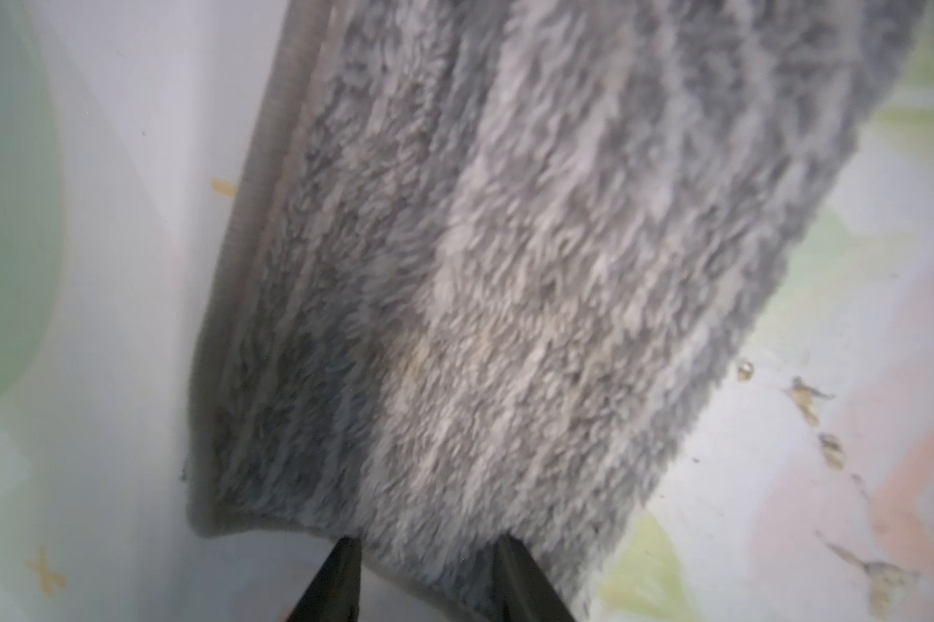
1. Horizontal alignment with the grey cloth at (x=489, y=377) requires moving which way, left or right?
right
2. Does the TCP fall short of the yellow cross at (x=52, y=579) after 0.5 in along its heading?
yes
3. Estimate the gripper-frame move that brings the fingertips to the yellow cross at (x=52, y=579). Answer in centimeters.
15.8 cm to the left, 6.5 cm down and 2.5 cm forward
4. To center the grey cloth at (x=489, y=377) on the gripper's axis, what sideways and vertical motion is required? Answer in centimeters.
1.4 cm to the right and 4.0 cm up
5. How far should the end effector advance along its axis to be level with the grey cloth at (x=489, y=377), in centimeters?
0.9 cm
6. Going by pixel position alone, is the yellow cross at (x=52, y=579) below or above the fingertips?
below
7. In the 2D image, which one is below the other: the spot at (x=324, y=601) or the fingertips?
the spot at (x=324, y=601)
